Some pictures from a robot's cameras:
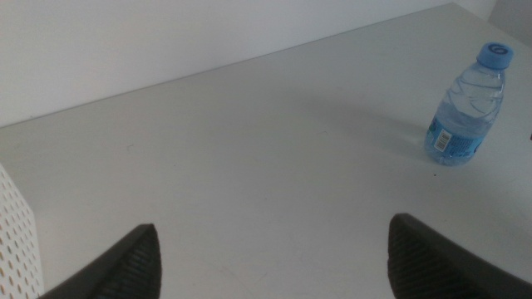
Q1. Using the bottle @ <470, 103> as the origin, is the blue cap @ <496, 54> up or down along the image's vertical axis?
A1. Up

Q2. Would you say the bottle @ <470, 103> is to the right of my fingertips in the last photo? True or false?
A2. True

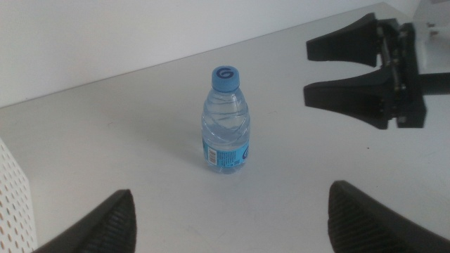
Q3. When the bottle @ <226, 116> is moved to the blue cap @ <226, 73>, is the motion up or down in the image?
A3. Up

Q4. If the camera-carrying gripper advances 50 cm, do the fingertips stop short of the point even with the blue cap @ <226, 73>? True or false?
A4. False

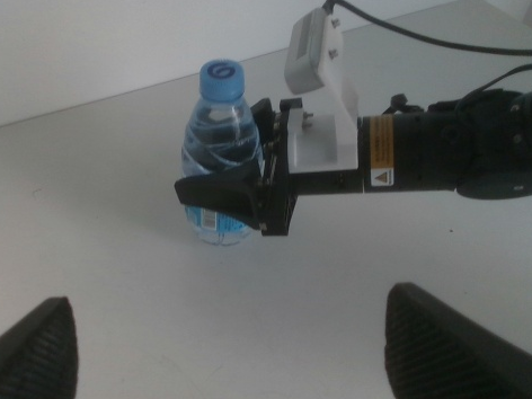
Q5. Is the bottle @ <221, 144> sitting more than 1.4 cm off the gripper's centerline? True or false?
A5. True

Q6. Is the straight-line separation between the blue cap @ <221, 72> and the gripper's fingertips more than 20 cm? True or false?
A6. True

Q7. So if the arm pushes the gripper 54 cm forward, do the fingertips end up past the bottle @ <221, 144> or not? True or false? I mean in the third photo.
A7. True

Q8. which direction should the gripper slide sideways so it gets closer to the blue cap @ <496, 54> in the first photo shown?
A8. Right

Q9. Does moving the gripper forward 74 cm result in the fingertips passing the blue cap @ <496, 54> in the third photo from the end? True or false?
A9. True

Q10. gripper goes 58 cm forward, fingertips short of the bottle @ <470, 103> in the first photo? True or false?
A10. False

